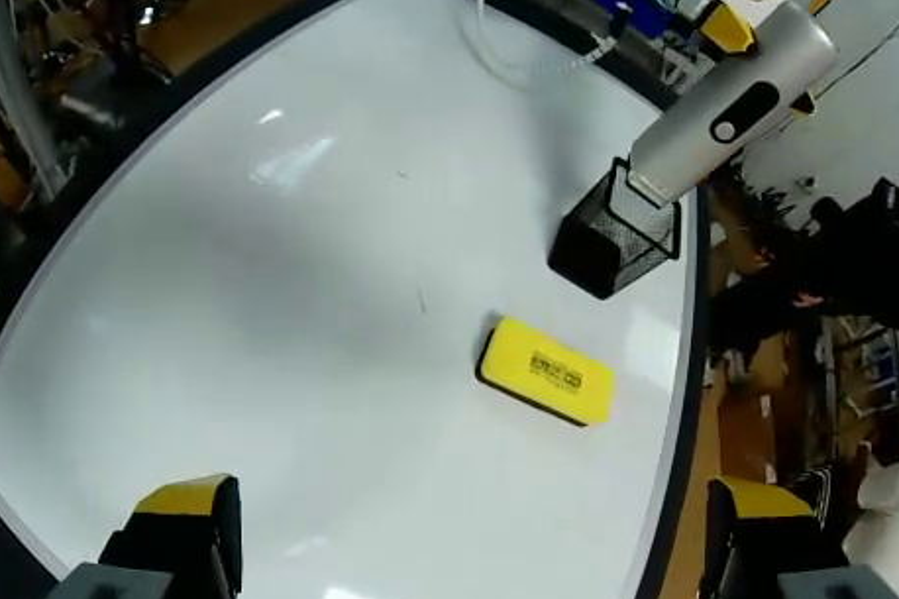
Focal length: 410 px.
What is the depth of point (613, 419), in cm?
34.0
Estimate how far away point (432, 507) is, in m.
0.262
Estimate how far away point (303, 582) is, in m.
0.211
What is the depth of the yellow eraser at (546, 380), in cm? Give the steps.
Physical span ≈ 5.0 cm
Edges: (534, 405), (563, 347)
Span in pixels = √((563 − 534)² + (405 − 347)²) = 65 px
Distance = focal length × physical span / span in pixels = 410 × 5.0 / 65 = 31.5 cm
